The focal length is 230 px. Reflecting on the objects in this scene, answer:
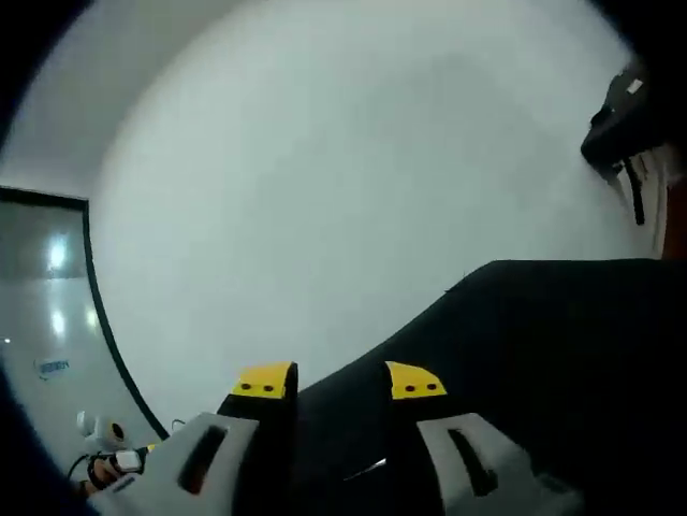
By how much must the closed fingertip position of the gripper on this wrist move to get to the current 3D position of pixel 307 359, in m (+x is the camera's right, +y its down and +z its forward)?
(-0.089, 0.170, 0.331)

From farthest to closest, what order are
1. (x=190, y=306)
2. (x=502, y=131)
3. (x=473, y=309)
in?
(x=190, y=306) → (x=502, y=131) → (x=473, y=309)

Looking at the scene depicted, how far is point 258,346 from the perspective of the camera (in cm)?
48.1

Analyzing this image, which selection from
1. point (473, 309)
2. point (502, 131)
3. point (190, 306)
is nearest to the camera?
point (473, 309)

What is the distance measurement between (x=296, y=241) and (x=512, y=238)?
46.6 cm

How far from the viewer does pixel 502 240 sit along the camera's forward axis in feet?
1.271

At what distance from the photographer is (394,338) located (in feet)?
1.298

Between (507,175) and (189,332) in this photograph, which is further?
(189,332)

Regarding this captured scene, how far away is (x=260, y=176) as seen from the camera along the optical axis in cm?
48.3

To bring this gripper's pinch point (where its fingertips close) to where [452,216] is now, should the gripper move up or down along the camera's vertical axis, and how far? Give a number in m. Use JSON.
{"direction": "up", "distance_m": 0.136}

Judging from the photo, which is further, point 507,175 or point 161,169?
point 161,169

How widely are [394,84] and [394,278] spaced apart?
46.4cm

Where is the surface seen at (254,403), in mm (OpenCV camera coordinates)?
(-33, 54, 67)

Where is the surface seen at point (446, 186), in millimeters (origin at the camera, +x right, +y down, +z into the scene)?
(208, -142, 408)

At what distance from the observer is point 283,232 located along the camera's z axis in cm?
47.0

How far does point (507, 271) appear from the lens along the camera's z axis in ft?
0.886

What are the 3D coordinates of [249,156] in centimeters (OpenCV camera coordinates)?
(-23.2, -25.1, 49.0)

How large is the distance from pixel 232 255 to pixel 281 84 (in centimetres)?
48.6

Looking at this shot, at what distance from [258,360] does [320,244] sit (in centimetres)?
32.0

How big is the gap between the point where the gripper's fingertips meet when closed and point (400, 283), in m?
0.316

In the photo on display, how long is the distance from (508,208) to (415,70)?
1.354 feet

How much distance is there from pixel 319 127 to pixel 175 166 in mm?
501

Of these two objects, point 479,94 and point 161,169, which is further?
point 161,169

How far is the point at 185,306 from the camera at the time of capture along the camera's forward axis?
20.62 inches

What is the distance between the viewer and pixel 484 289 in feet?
0.936

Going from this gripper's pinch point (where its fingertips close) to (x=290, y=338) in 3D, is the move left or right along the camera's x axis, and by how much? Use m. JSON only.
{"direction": "left", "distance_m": 0.127}

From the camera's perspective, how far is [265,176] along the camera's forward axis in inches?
18.92
